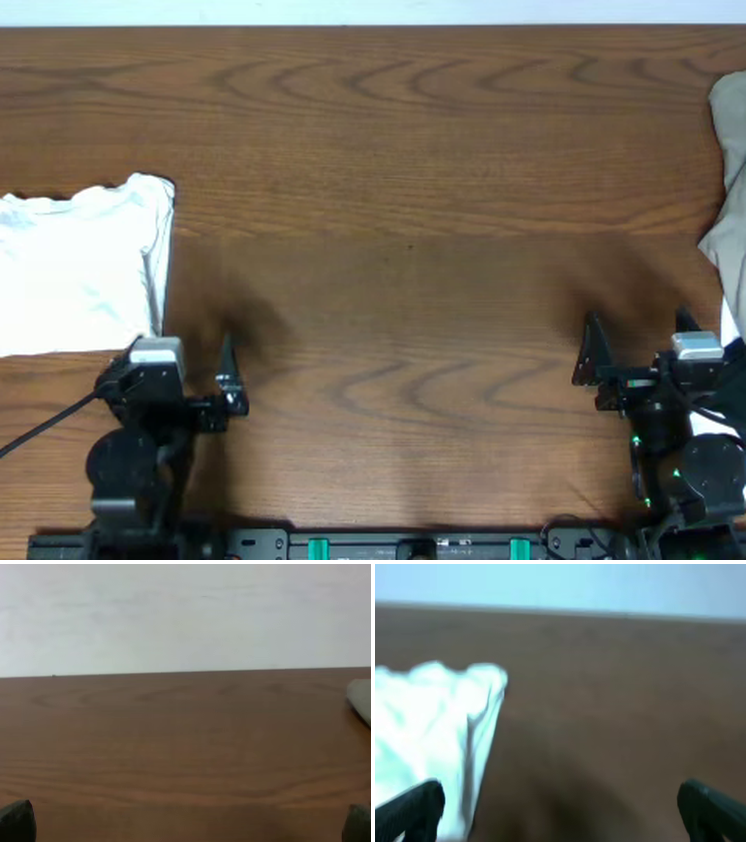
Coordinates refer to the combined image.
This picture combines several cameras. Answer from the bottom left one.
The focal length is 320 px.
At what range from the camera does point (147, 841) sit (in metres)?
0.285

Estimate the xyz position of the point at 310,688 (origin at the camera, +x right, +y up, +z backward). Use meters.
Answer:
(0.208, 0.024, -0.521)

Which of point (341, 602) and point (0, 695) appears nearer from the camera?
point (341, 602)

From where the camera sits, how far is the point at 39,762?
39.7 centimetres

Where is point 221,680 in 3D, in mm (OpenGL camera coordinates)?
(65, 40, -569)

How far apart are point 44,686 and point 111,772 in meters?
0.312

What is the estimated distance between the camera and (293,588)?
52.5 cm

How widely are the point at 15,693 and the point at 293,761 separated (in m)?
0.496

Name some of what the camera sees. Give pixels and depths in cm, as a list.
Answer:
- pale wall (171,598): 54.6 cm

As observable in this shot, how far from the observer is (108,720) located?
1.562ft

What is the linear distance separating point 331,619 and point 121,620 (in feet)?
1.210

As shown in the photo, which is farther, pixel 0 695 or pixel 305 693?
pixel 0 695

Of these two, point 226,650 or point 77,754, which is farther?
point 226,650

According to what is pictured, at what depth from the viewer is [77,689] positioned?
0.577 meters

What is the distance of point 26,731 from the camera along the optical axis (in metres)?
0.464

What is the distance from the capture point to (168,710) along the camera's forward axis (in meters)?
0.488

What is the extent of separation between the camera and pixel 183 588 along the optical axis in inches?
21.13

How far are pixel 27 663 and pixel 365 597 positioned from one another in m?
0.631
